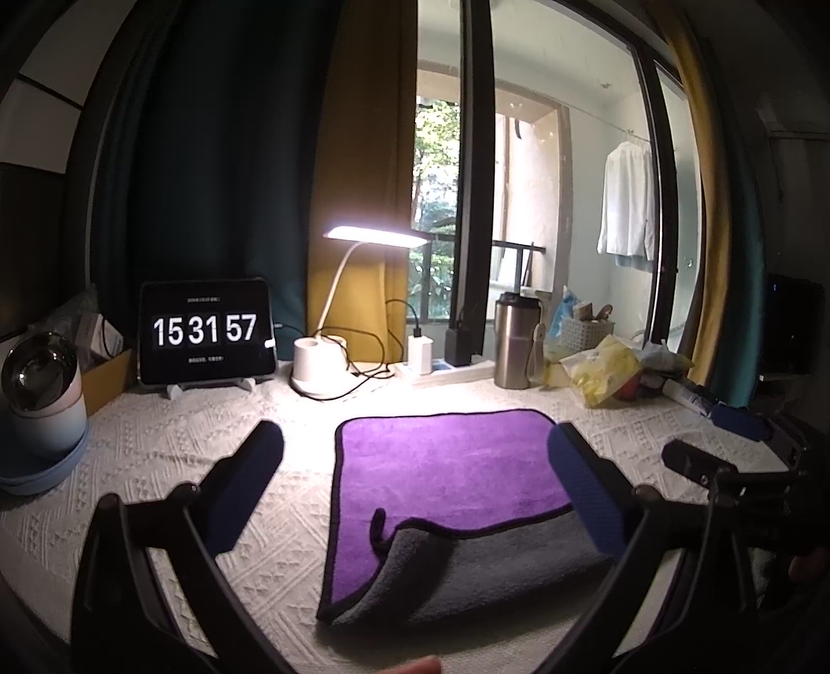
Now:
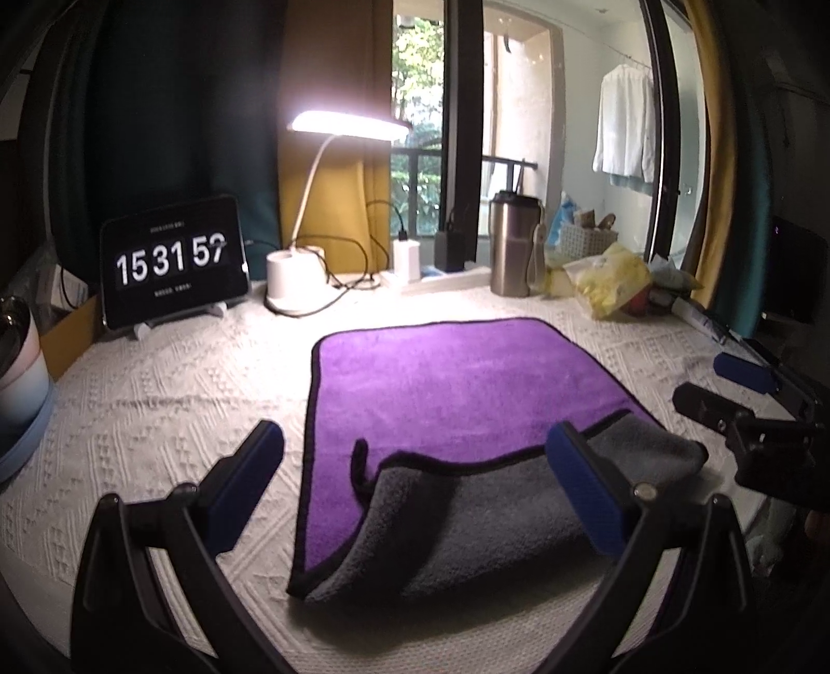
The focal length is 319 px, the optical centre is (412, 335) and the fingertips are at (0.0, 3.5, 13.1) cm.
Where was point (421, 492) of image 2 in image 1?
[427, 548]
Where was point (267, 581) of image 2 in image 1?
[299, 611]
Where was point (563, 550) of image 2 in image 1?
[535, 595]
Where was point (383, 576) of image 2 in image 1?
[396, 605]
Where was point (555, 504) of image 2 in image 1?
[532, 561]
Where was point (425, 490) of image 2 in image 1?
[430, 547]
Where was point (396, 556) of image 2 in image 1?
[406, 591]
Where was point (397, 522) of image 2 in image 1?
[408, 567]
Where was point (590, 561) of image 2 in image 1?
[561, 605]
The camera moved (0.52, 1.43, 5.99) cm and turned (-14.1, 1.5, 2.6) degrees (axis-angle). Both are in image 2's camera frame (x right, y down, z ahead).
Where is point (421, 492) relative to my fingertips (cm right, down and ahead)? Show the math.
Same point in image 1: (427, 548)
Lens distortion: too large to triangulate
Depth ≈ 14.6 cm
Right of the camera ≈ 0.4 cm
Down from the camera ≈ 7.9 cm
Offset = (right, down, depth) - fingertips = (0.4, 7.9, 14.6) - (0.0, 3.5, 13.1) = (0.4, 4.4, 1.5) cm
Between the fingers? no
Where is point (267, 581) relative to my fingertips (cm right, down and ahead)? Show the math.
Same point in image 1: (299, 611)
Lens distortion: too large to triangulate
Depth ≈ 11.7 cm
Right of the camera ≈ -7.6 cm
Down from the camera ≈ 13.0 cm
Offset = (right, down, depth) - fingertips = (-7.6, 13.0, 11.7) - (0.0, 3.5, 13.1) = (-7.6, 9.5, -1.4) cm
Between the fingers? no
